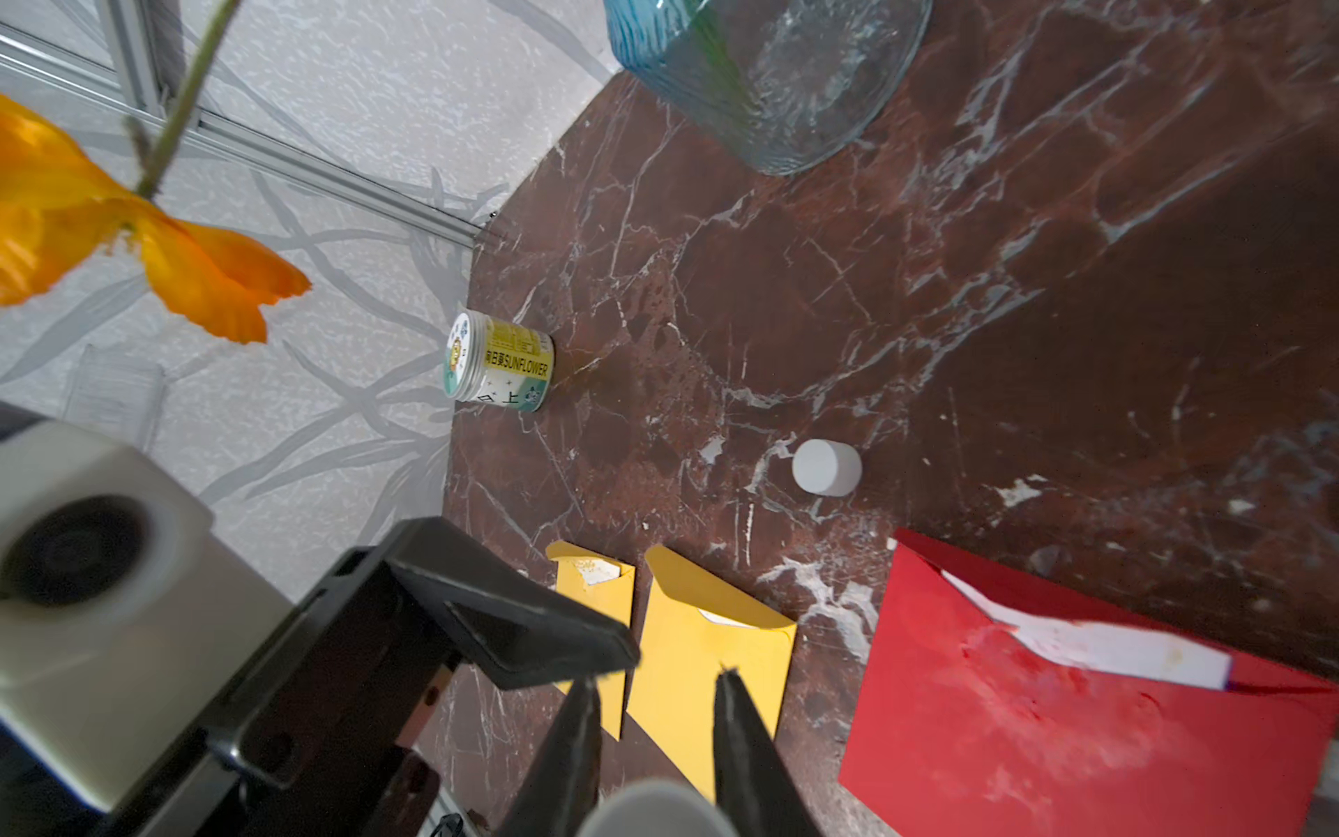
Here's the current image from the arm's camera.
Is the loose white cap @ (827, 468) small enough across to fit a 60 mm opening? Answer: Yes
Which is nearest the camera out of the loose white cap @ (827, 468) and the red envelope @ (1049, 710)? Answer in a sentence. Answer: The loose white cap @ (827, 468) and the red envelope @ (1049, 710) differ in depth, and the closer of them is the red envelope.
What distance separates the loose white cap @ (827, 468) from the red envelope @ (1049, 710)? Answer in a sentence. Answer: Between the loose white cap @ (827, 468) and the red envelope @ (1049, 710), the distance is 105 mm.
